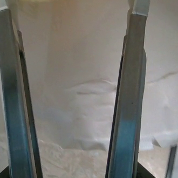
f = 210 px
Depth comparison between the paper bag at (76, 82) and the point at (17, 123): which is farther?
Answer:
paper bag at (76, 82)
Report the depth value at the point at (92, 69). I need it in mm. A rough figure will do. Just the number.
Answer:
273
What is the distance between the camera and the point at (77, 177) in mm? A rough figure will do. Just the number.
Answer:
301
distance camera the point at (69, 104)
I need it in mm. A rough figure will do. Just the number.
Answer:
293
Is the point at (85, 57) set back farther from the camera than the point at (163, 44)? Answer yes or no.
Answer:
Yes.
